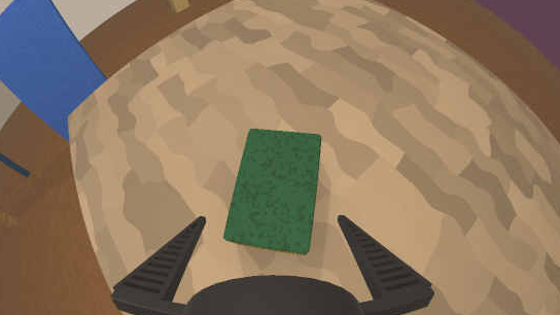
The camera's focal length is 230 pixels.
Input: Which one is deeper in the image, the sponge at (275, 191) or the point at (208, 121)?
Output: the point at (208, 121)
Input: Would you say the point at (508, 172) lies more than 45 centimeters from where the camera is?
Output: no
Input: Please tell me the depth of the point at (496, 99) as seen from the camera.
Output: around 26 centimeters
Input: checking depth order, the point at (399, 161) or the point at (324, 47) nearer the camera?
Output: the point at (399, 161)
